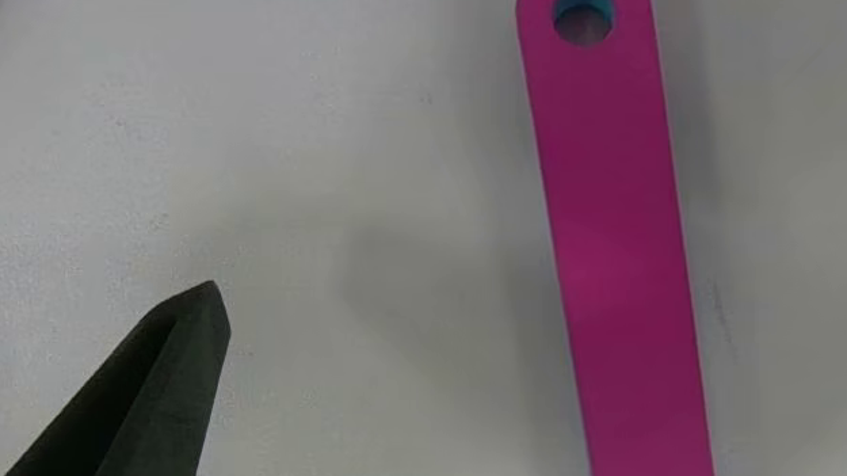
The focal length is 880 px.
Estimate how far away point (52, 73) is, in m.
0.14
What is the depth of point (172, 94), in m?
0.14
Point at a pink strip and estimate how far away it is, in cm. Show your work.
Location: (598, 101)
Opposite edges: (570, 349), (692, 329)
Apparent size = √((692 - 570)² + (349 - 329)²) = 124 px
Real size ≈ 1.9 cm
Distance from the camera = focal length · real size / apparent size = 880 · 1.9 / 124 = 13.5 cm
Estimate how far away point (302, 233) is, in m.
0.14
